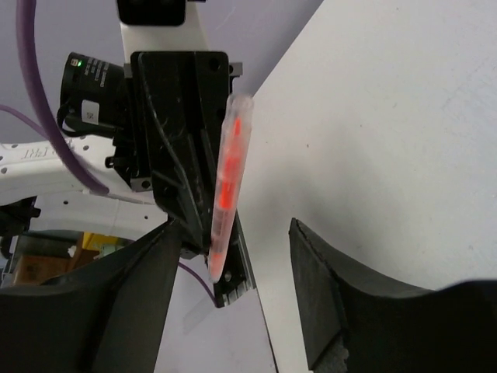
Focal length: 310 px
Operator: does the pen @ (226, 187) fall within 0.02 m of gripper tips
Format: JSON
Robot: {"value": false}
